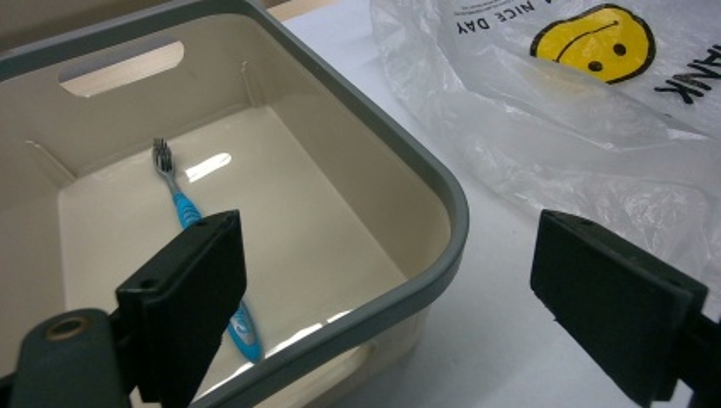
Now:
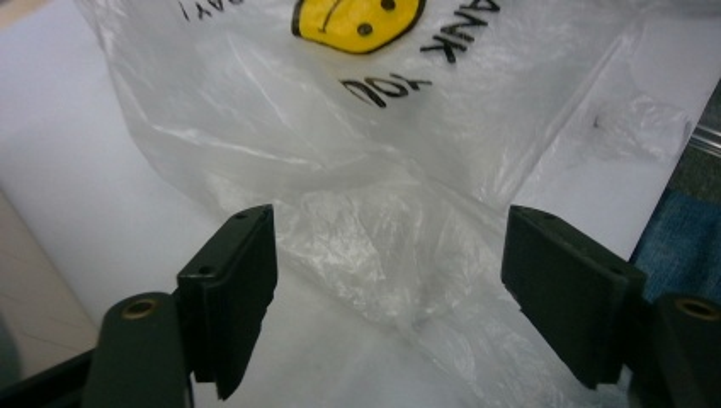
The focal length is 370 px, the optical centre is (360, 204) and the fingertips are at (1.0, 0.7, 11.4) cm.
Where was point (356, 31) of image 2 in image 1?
[587, 66]
